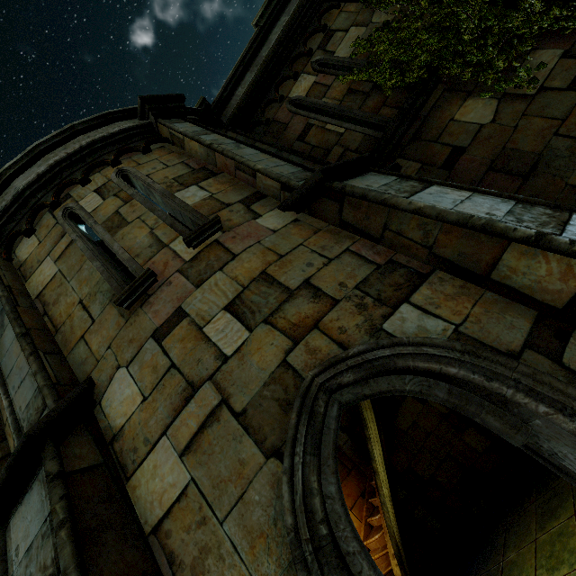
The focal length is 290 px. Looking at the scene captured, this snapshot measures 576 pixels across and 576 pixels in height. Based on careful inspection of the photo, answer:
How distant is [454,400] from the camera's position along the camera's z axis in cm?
213

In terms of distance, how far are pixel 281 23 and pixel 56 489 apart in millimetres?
9036

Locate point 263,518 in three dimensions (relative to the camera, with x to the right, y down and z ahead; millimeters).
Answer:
(-162, 1515, 1891)

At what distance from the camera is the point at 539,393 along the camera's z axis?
185cm

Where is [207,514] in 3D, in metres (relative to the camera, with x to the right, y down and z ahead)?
(-0.57, 1.61, 2.05)

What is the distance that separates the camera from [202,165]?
4824mm

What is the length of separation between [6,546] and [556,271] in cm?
463

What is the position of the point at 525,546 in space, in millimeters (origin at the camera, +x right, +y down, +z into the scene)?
(5137, 5605, 6238)

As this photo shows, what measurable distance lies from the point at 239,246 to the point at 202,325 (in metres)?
1.05

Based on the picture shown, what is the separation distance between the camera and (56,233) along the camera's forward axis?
436 centimetres

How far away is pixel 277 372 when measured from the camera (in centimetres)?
234

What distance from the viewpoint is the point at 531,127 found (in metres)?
3.87

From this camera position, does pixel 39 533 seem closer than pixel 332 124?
Yes

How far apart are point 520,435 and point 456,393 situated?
43cm

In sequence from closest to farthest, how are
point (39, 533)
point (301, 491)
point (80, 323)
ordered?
point (301, 491) → point (39, 533) → point (80, 323)

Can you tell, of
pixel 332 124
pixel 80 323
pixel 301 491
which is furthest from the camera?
pixel 332 124

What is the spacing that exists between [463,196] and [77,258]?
473cm

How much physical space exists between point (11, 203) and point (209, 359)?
4.77m

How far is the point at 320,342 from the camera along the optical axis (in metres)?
2.40

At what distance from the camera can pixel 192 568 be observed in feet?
6.43

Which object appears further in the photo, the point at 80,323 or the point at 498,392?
the point at 80,323

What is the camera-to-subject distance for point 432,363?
208cm

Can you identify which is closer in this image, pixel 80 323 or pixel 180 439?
pixel 180 439
